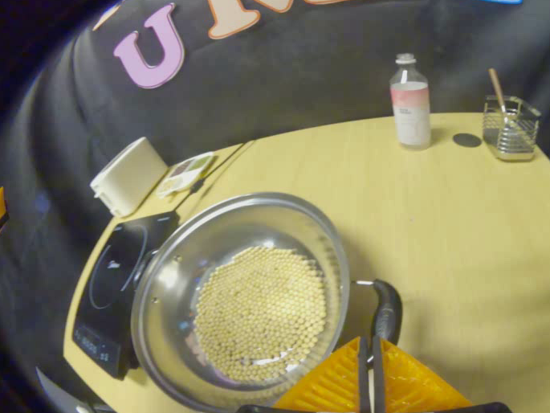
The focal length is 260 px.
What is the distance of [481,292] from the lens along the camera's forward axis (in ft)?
0.578

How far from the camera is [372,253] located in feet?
0.898

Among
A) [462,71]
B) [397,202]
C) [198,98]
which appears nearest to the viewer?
[397,202]

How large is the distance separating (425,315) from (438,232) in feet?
0.388

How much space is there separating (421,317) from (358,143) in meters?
0.394

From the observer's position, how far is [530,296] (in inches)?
5.56

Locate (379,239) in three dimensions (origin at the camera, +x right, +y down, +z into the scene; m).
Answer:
(0.123, 0.044, 0.285)

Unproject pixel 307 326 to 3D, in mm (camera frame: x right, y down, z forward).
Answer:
(26, 138, 237)

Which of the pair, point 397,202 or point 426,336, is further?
point 397,202

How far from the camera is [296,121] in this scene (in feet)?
2.010

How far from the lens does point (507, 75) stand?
0.313 metres

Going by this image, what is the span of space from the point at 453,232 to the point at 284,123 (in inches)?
19.88

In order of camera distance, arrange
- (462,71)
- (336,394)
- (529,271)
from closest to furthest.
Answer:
(336,394) → (529,271) → (462,71)

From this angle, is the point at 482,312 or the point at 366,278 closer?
the point at 482,312

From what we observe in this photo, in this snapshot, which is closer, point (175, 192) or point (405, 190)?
point (405, 190)

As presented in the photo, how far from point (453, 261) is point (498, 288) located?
62 mm

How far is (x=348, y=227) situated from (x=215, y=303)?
213 mm

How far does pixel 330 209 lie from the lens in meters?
0.363

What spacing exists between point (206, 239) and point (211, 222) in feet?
0.092

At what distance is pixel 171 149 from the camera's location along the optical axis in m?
0.737

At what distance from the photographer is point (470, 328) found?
0.515 feet

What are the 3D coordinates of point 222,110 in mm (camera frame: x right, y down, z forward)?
(-159, -281, 633)

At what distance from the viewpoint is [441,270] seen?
0.217m
